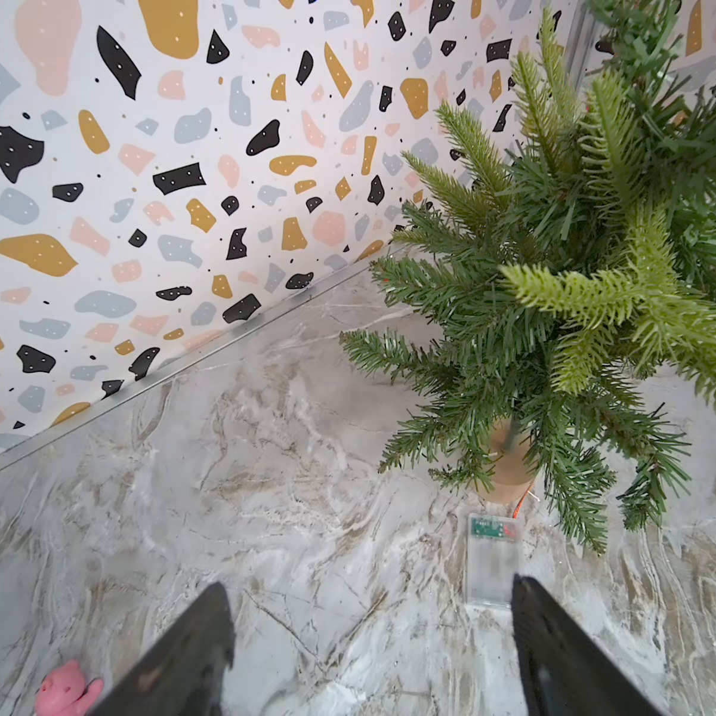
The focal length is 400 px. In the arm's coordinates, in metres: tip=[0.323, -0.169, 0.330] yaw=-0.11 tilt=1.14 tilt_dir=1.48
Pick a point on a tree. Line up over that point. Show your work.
Tree: at (614, 274)
Where the gripper would land: (390, 683)
Offset right in the image ≈ 0.090 m
Offset up in the image ≈ 0.099 m
Image right, in the arm's axes = (cos(yaw), sin(yaw)) = (cos(-0.11), sin(-0.11)) = (0.994, -0.110)
Image up, in the arm's axes = (-sin(yaw), cos(yaw)) = (0.110, 0.994)
Move = offset right × image right + offset up × image up = 0.090 × (0.994, -0.110) + 0.099 × (0.110, 0.994) = (0.100, 0.089) m
Target = tip + move = (0.323, -0.169) + (0.100, 0.089) = (0.423, -0.080) m
Length of the move = √(0.100² + 0.089²) = 0.134 m
Lined up before moving (within 0.02 m)? 0.134 ≥ 0.02, so no
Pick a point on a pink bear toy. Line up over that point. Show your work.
Pink bear toy: at (61, 684)
Where the gripper would land: (390, 683)
Offset right in the image ≈ -0.272 m
Offset up in the image ≈ -0.001 m
Image right, in the arm's axes = (cos(yaw), sin(yaw)) = (cos(-0.11), sin(-0.11)) = (0.994, -0.110)
Image up, in the arm's axes = (-sin(yaw), cos(yaw)) = (0.110, 0.994)
Move = offset right × image right + offset up × image up = -0.272 × (0.994, -0.110) + (-0.001) × (0.110, 0.994) = (-0.270, 0.029) m
Target = tip + move = (0.323, -0.169) + (-0.270, 0.029) = (0.053, -0.140) m
Length of the move = √((-0.270)² + 0.029²) = 0.272 m
Lined up before moving (within 0.02 m)? 0.272 ≥ 0.02, so no
